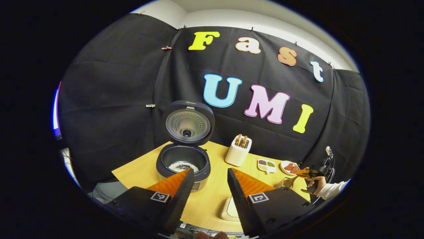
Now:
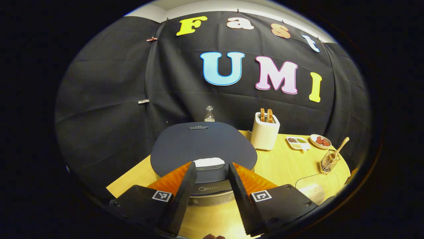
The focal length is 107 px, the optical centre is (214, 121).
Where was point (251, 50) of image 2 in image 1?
[249, 77]
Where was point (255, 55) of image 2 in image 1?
[251, 83]
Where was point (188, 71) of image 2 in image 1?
[192, 88]
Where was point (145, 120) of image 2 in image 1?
[148, 122]
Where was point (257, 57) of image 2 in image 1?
[252, 86]
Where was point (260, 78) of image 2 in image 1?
[250, 105]
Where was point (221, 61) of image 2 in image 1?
[220, 84]
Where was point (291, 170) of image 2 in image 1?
hidden
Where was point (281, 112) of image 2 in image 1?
[262, 137]
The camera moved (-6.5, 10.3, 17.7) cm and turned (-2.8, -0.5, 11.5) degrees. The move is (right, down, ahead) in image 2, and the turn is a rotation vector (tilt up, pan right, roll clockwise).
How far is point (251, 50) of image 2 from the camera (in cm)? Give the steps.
Same point in image 1: (249, 77)
Lens distortion: too large to triangulate
Depth: about 59.7 cm
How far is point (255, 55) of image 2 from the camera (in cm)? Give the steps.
Same point in image 1: (251, 83)
Lens distortion: too large to triangulate
Depth: about 60.6 cm
